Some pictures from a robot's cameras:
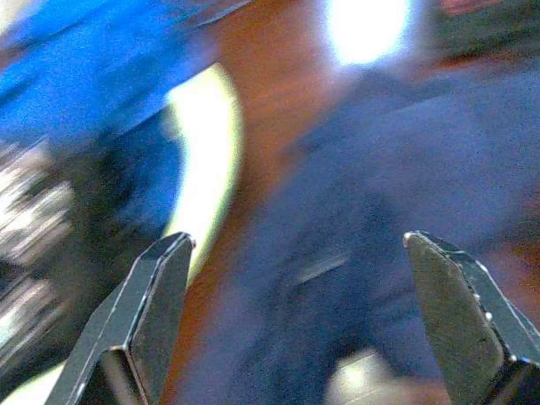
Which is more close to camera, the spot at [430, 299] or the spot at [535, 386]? the spot at [535, 386]
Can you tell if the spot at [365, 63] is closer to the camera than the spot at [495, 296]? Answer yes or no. no
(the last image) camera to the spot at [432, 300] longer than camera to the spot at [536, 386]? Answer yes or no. yes
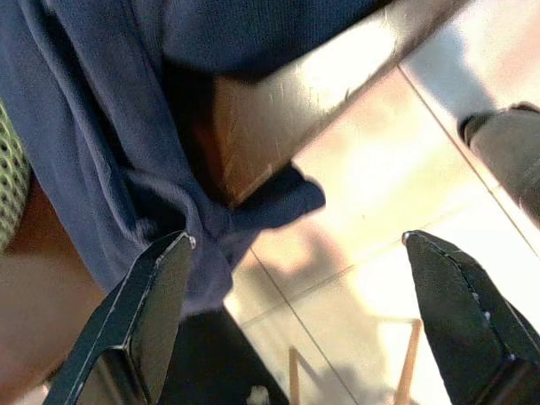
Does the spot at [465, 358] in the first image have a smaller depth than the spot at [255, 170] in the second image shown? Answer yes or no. yes
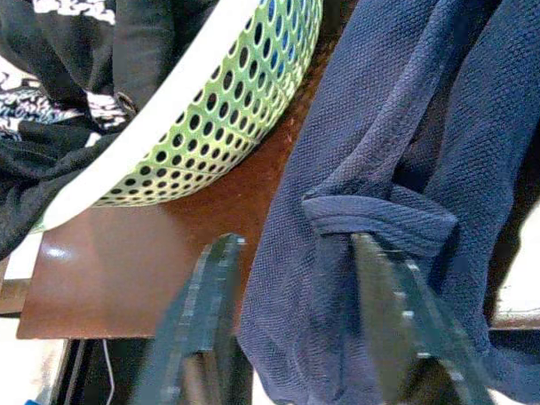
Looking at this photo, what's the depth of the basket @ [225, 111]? 5.8 inches
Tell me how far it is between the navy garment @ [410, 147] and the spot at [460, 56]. 1.3 inches
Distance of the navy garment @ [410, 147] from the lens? 4.9 inches
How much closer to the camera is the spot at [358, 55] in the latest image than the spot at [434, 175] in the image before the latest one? 24.1 inches
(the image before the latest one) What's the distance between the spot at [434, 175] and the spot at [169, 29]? 28.3 inches
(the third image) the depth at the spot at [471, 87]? 4.2 inches
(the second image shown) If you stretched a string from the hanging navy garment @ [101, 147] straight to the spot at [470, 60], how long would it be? 28.4 inches
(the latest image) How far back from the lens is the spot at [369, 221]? 3.9 inches
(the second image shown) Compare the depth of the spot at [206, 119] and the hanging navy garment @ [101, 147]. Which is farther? the spot at [206, 119]
